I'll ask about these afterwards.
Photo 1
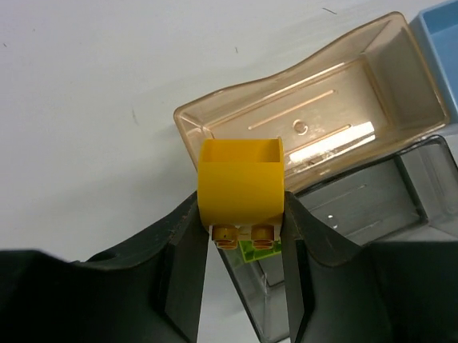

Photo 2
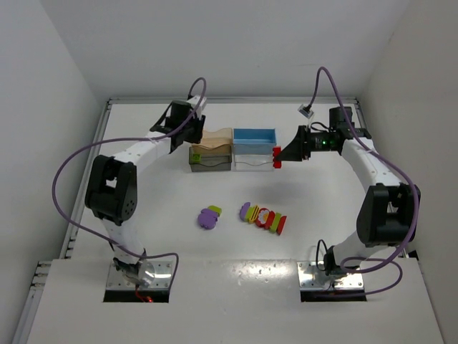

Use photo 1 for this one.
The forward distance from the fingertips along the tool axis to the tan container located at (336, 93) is 4.9 in.
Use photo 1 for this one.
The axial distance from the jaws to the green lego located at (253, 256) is 0.5 in.
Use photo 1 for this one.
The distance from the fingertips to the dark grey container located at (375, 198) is 5.9 in.
